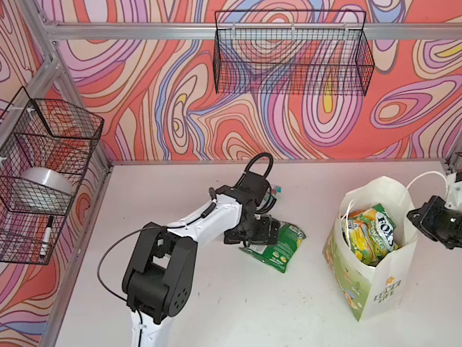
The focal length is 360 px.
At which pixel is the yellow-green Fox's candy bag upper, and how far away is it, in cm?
(370, 232), 82.9 cm
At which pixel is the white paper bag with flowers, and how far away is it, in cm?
(369, 290), 76.5 cm
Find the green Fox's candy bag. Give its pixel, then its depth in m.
(278, 255), 0.973 m
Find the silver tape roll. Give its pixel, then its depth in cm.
(48, 179), 74.8 cm
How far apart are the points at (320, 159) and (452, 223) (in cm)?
67.9
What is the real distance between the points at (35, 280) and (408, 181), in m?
0.915
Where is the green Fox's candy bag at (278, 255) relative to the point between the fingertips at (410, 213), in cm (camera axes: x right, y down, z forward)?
-27.7, 11.8, 18.3
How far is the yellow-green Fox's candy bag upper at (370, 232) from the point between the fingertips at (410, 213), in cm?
9.5
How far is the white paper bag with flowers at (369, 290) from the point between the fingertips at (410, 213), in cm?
18.9
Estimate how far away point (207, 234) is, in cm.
63.8
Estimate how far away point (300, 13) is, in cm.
92.4
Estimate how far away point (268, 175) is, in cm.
92.8
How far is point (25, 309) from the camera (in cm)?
85.6
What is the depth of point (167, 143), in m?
1.222
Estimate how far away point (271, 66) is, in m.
1.027
